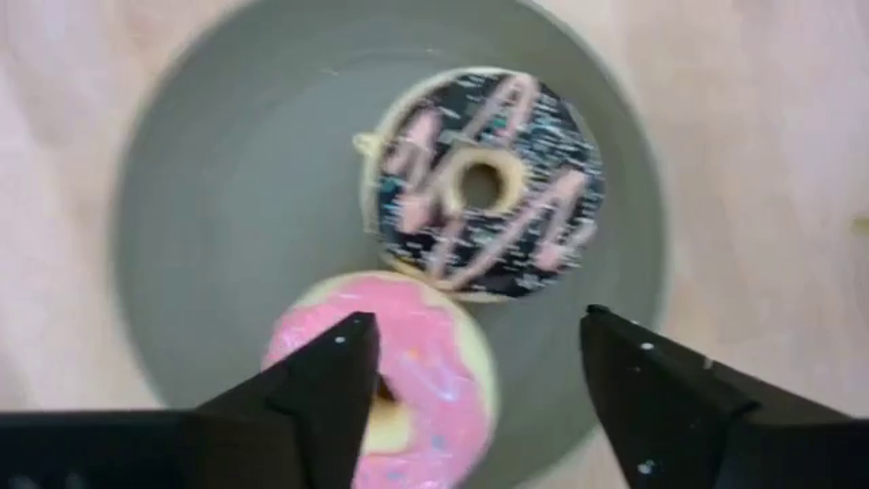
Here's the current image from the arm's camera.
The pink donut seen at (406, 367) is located 4.6 cm from the end effector's fingertips.
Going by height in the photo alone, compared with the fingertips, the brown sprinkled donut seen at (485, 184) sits higher.
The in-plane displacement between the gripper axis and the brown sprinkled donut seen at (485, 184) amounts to 0.7 cm to the right and 2.1 cm up.
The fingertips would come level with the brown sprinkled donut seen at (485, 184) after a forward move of 6.1 cm.
